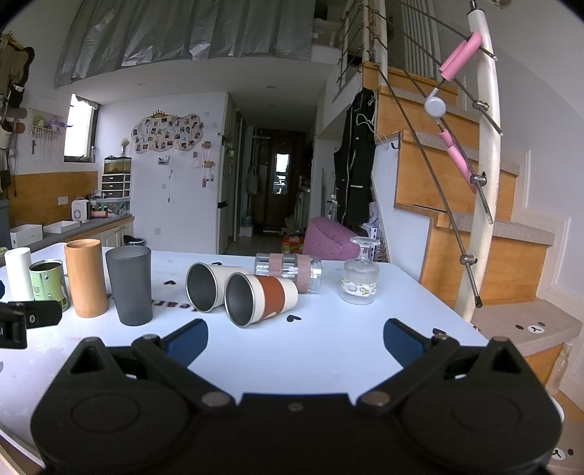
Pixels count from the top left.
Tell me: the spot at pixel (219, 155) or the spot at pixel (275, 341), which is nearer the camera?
The spot at pixel (275, 341).
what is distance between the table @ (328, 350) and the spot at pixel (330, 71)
225.0 centimeters.
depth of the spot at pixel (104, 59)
143.2 centimeters.
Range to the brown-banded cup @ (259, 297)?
37.4 centimeters.
